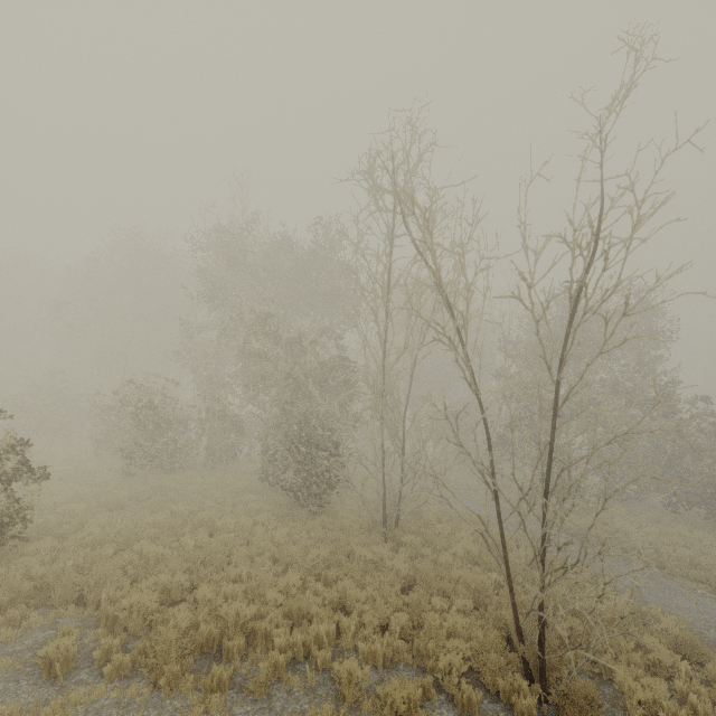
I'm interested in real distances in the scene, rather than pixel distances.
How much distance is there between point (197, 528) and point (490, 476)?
9.74 meters

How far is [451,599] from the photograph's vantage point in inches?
333

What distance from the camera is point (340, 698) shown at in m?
5.46

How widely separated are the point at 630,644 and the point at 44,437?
3137 cm

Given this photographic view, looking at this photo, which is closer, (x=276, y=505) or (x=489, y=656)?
(x=489, y=656)

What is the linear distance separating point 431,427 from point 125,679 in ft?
34.1

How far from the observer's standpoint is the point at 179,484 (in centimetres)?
1611

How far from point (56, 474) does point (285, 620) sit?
44.8 ft

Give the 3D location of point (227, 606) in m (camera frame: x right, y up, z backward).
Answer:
(-2.42, -4.61, -6.64)

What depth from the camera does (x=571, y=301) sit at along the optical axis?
5.68 metres

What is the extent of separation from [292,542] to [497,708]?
7.09 m

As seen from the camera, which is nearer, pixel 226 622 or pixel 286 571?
pixel 226 622

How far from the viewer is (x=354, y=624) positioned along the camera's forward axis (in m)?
7.21

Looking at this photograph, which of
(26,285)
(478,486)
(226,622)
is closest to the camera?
(226,622)

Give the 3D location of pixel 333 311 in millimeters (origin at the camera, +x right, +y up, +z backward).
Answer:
(-1306, 2521, -19438)

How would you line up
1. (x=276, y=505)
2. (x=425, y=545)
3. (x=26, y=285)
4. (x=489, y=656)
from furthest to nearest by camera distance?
(x=26, y=285) > (x=276, y=505) > (x=425, y=545) > (x=489, y=656)

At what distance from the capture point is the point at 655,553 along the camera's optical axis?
1291 cm

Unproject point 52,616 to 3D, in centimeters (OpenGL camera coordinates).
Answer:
(-578, -489, -676)

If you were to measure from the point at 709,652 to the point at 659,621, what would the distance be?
1253 millimetres

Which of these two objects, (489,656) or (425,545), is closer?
(489,656)

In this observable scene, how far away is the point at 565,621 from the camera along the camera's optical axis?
7.78 metres

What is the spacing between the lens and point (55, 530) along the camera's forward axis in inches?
398
